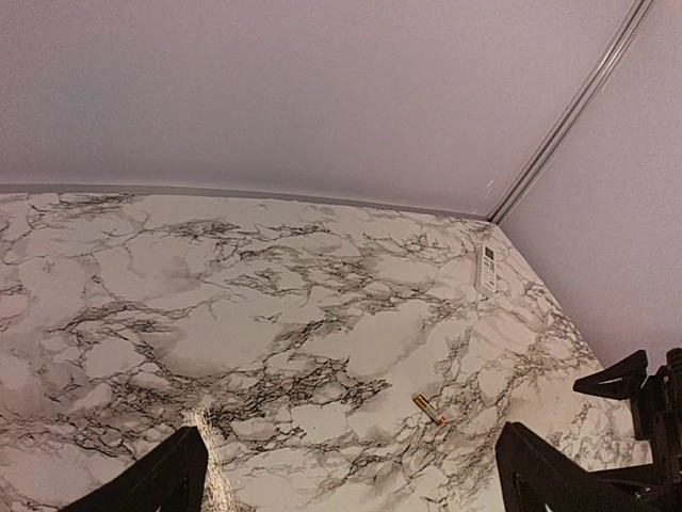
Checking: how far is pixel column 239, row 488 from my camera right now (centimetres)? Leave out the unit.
24.7
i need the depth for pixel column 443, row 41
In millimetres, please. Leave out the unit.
484
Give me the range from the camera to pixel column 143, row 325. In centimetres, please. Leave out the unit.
30.9
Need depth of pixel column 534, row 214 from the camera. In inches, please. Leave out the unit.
32.9
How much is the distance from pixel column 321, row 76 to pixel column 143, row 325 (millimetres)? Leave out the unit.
395
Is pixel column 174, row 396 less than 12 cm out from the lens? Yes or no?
No
